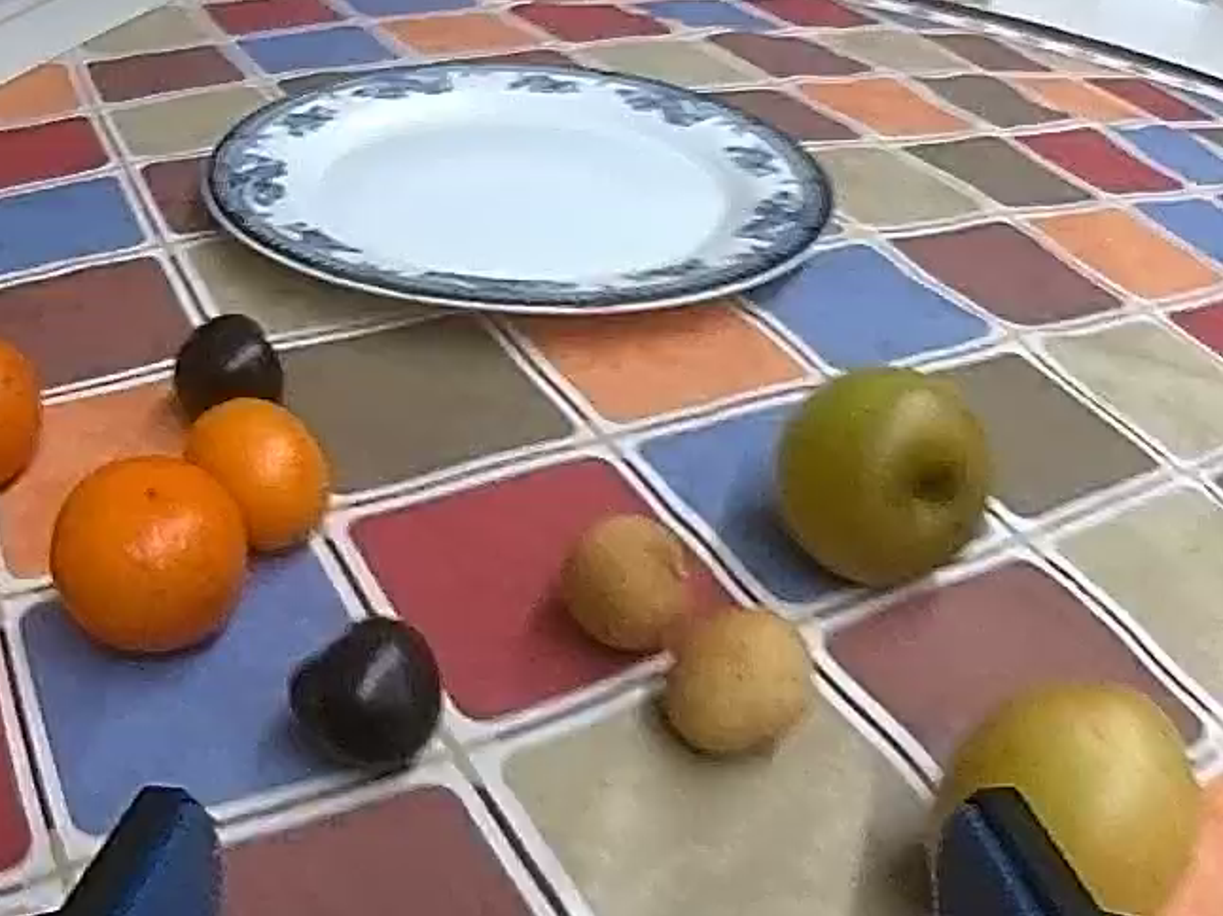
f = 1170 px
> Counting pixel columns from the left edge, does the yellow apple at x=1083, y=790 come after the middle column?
yes
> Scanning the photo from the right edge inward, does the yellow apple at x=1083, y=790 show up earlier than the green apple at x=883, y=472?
yes
